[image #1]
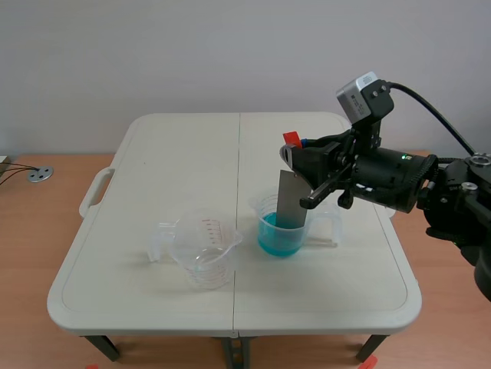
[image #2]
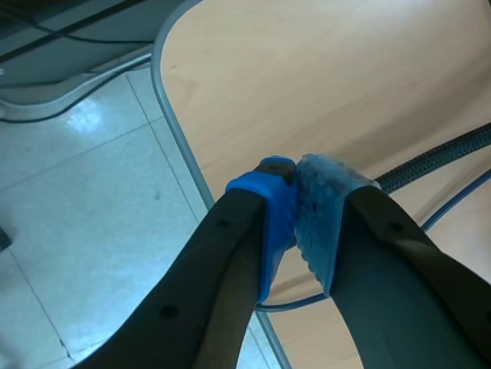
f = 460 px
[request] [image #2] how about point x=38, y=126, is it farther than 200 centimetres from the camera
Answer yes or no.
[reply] no
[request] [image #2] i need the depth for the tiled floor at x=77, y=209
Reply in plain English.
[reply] Around 115.1 centimetres.
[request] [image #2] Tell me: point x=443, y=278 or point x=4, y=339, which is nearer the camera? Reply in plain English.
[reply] Going with point x=443, y=278.
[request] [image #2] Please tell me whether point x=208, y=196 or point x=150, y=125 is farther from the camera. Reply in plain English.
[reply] My answer is point x=150, y=125.
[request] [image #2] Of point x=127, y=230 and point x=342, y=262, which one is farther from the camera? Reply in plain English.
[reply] Point x=127, y=230, it's more distant.
